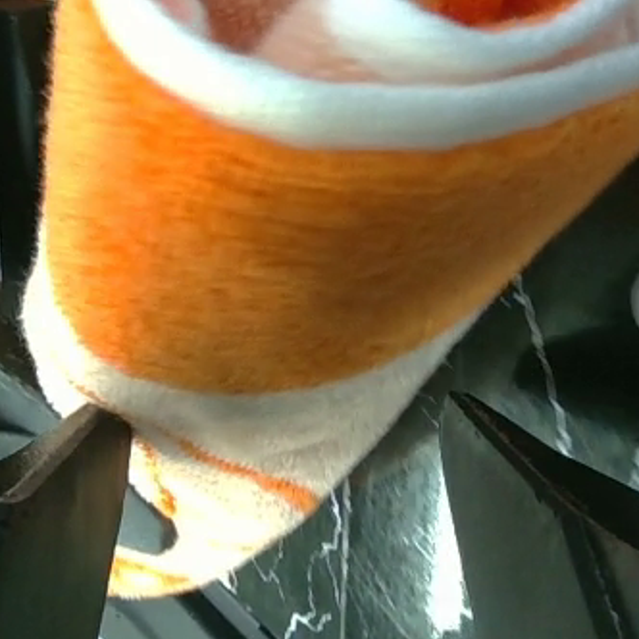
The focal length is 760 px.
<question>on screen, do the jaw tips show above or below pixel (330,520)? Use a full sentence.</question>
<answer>In the shot, the jaw tips are above pixel (330,520).</answer>
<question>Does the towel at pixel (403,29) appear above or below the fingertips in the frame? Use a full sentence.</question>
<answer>In the frame, the towel at pixel (403,29) is above the fingertips.</answer>
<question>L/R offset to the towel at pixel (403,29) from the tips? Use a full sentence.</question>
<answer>Laterally, the towel at pixel (403,29) lies away from the gripper tips by 0.5 in right.</answer>
